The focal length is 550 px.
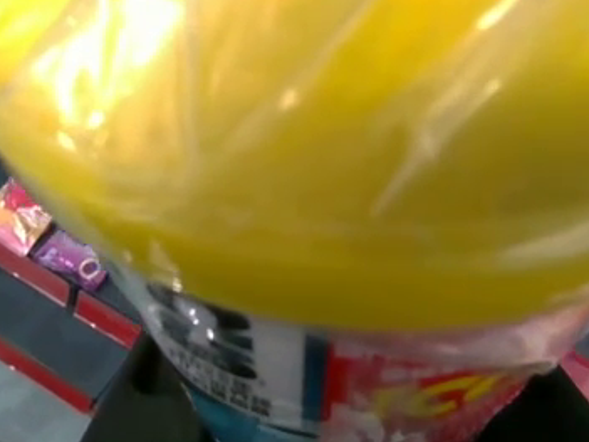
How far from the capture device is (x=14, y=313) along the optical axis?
1.17 meters

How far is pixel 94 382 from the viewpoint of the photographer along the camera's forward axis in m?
1.11

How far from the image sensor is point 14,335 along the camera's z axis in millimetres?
1140

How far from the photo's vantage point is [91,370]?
1.13 meters

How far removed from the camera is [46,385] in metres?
1.11
